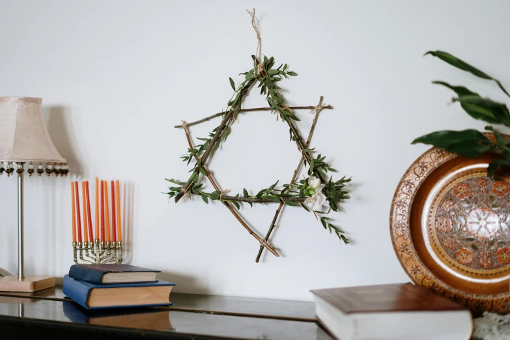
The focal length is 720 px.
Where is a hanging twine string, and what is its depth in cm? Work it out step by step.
Location: (258, 44)
Edge pixels: (253, 8), (260, 71)
Apparent size = √((260 − 253)² + (71 − 8)²) = 63 px
Real size ≈ 13.5 cm
Distance = focal length × real size ÷ apparent size = 720 × 13.5 ÷ 63 = 154.3 cm
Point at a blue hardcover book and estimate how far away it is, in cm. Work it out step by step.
Location: (118, 294)
Edge pixels: (63, 291), (169, 295)
Apparent size = √((169 − 63)² + (295 − 291)²) = 106 px
Real size ≈ 20.6 cm
Distance = focal length × real size ÷ apparent size = 720 × 20.6 ÷ 106 = 139.9 cm
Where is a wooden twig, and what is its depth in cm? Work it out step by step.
Location: (294, 175)
Edge pixels: (258, 261), (323, 97)
Apparent size = √((323 − 258)² + (261 − 97)²) = 176 px
Real size ≈ 36.8 cm
Distance = focal length × real size ÷ apparent size = 720 × 36.8 ÷ 176 = 150.5 cm
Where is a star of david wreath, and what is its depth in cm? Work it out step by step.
Location: (283, 194)
Edge pixels: (230, 79), (345, 243)
Apparent size = √((345 − 230)² + (243 − 79)²) = 200 px
Real size ≈ 42.3 cm
Distance = focal length × real size ÷ apparent size = 720 × 42.3 ÷ 200 = 152.3 cm
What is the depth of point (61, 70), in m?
1.736
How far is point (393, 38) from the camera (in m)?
1.464
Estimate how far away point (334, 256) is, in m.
1.488
